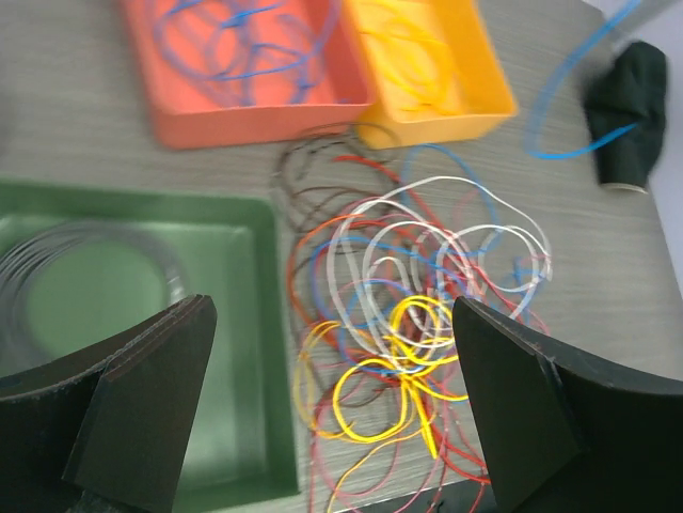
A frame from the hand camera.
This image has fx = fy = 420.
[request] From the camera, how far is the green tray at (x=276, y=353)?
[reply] 29.4 centimeters
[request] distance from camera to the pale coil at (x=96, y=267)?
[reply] 29.0 centimeters
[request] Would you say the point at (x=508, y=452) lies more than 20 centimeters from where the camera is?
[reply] no
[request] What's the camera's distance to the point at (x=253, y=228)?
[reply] 34.0 centimeters
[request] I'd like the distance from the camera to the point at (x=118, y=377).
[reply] 8.5 centimeters
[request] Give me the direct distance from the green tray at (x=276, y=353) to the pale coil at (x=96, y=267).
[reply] 13.9 centimeters
